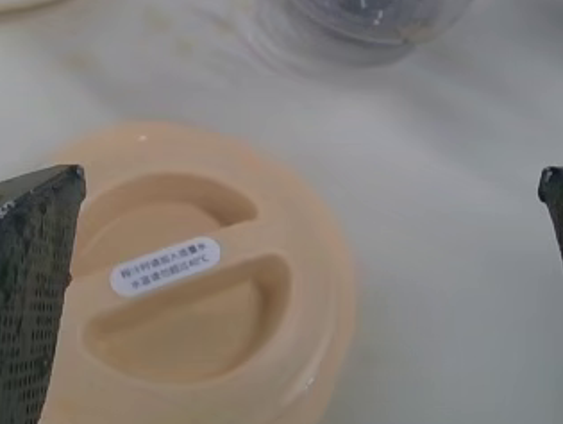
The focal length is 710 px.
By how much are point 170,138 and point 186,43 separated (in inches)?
2.97

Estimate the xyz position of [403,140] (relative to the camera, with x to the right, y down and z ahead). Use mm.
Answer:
(55, -33, 318)

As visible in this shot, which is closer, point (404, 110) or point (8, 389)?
point (8, 389)

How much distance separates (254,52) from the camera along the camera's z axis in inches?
13.24

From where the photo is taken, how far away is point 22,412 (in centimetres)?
7.4

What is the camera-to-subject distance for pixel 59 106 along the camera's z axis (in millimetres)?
295

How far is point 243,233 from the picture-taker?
25.0cm

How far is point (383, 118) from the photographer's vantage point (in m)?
0.323

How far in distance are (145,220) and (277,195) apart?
0.050 m

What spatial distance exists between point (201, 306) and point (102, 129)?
86 mm

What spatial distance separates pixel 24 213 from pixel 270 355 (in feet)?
0.538

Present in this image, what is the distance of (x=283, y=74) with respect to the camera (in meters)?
0.331

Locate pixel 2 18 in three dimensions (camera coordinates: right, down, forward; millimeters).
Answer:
(-131, -91, 320)

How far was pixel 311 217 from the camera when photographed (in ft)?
0.881

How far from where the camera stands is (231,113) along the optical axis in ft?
1.018

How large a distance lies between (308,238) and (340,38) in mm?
134

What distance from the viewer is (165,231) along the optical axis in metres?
0.259

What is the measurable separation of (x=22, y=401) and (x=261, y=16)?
302 mm

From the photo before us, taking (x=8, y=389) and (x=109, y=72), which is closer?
(x=8, y=389)

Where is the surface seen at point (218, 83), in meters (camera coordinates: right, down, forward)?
(-0.028, -0.059, 0.321)
